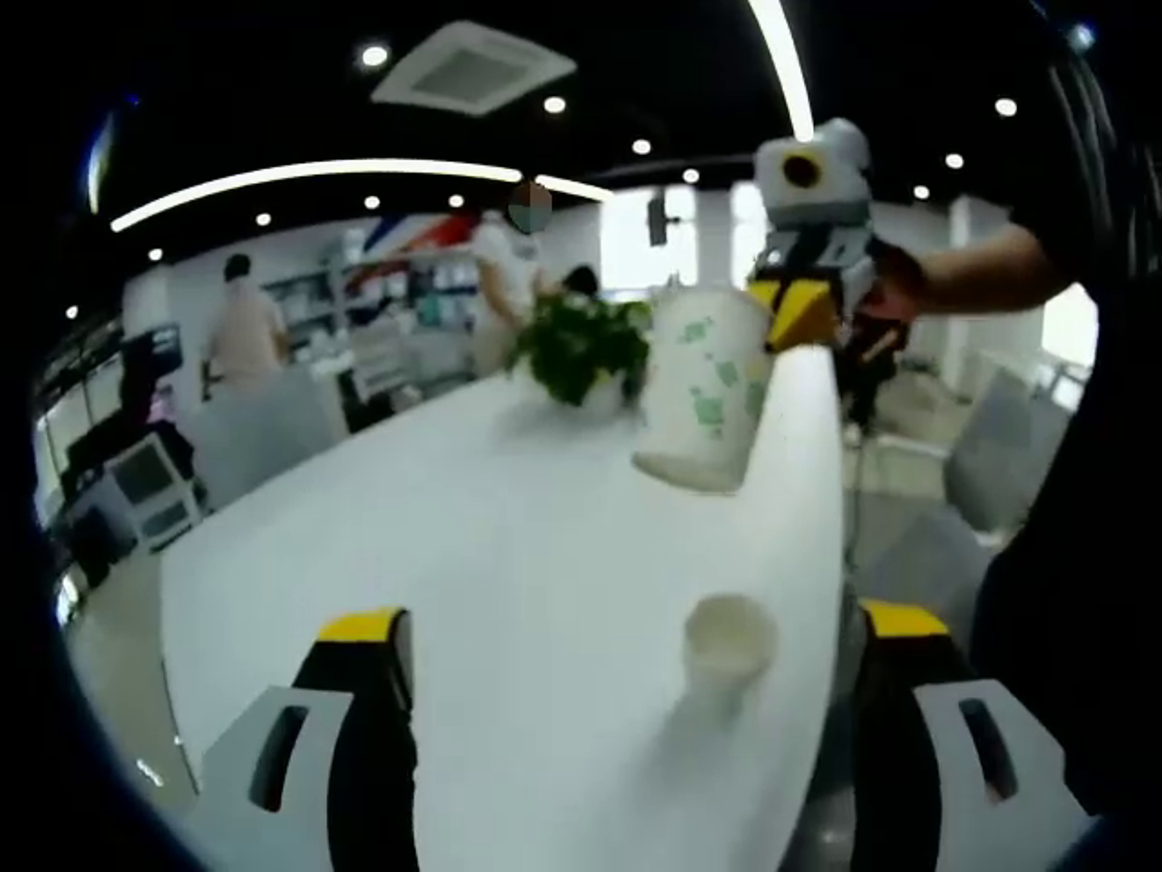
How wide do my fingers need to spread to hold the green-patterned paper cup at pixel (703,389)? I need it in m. 0.053 m
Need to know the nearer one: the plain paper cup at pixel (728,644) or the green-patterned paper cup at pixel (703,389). the green-patterned paper cup
